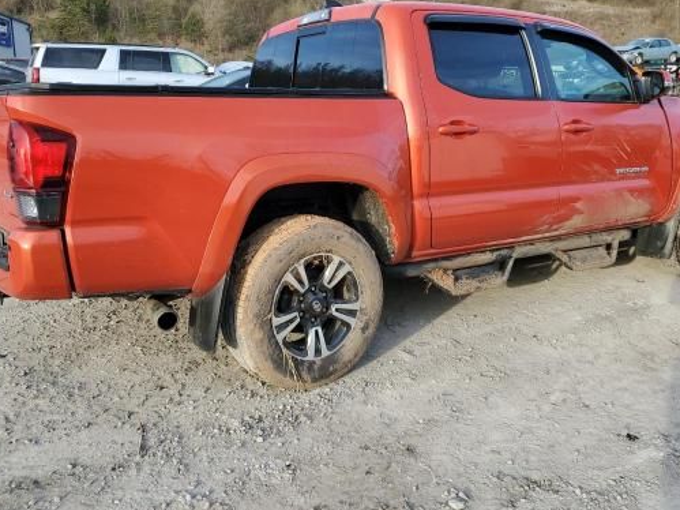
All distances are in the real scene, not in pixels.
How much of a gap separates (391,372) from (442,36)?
1.97 m

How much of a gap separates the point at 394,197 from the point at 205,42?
7016 cm

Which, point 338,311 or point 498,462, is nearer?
point 498,462

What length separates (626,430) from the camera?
3108 mm

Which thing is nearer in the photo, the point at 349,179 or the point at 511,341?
the point at 349,179

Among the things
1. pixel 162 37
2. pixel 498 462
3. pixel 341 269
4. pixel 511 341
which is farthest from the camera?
pixel 162 37

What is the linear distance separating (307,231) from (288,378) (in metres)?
0.77

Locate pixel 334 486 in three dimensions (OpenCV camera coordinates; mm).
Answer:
(-23, 951, 2666)

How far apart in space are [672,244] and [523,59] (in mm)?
2203

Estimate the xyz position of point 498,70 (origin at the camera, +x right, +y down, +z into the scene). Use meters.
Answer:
(0.98, -1.14, 3.93)

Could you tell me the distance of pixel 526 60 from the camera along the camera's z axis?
408 centimetres

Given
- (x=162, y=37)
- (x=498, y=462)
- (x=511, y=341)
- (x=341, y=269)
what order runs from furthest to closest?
1. (x=162, y=37)
2. (x=511, y=341)
3. (x=341, y=269)
4. (x=498, y=462)

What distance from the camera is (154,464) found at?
278 cm

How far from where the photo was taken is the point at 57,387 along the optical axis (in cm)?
338

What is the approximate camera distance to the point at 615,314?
4.62 meters

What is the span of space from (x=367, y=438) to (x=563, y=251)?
234 centimetres

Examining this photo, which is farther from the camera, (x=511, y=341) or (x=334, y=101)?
(x=511, y=341)

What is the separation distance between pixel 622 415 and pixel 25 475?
278 cm

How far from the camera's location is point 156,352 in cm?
380

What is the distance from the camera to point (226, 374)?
3583 millimetres

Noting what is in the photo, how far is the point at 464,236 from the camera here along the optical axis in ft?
12.5

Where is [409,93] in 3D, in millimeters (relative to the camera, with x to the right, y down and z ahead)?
(378, -879, 3460)

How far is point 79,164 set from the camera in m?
2.60
